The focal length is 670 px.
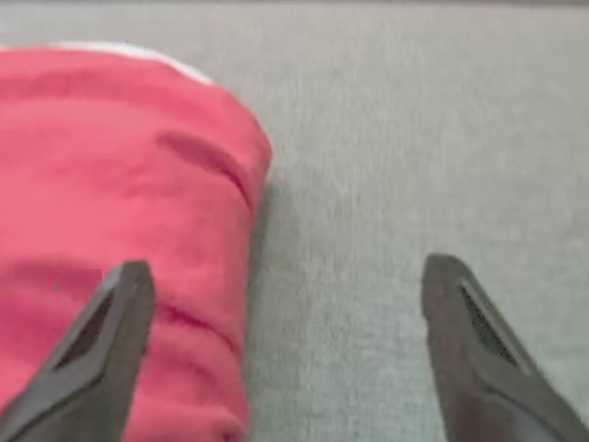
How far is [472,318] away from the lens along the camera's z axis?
0.09 m

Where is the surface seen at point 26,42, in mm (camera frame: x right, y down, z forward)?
(-119, -79, 295)

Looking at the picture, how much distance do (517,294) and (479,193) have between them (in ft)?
0.13

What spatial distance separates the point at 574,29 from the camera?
307 mm

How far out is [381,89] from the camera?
0.837 ft

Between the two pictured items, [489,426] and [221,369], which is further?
[221,369]

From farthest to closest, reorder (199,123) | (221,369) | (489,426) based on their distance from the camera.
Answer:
(199,123), (221,369), (489,426)

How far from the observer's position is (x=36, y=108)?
0.16 metres

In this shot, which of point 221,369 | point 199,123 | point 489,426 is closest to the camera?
point 489,426

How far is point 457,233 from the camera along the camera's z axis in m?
0.20

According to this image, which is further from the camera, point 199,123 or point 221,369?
point 199,123

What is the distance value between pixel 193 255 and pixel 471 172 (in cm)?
11.1

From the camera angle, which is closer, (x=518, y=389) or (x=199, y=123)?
(x=518, y=389)

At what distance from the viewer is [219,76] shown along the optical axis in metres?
0.27

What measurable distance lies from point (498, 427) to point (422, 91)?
191mm

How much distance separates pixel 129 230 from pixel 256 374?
0.166ft

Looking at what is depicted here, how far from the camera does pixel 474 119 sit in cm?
24.0

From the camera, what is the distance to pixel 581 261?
0.623 ft

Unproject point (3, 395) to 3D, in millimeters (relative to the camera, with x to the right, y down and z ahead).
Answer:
(-52, 31, 117)

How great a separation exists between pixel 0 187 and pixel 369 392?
0.10 meters

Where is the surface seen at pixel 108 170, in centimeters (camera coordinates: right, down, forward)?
(-4.1, -1.1, 14.6)

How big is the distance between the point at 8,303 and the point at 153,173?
4.2 cm

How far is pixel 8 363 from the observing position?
0.12 meters
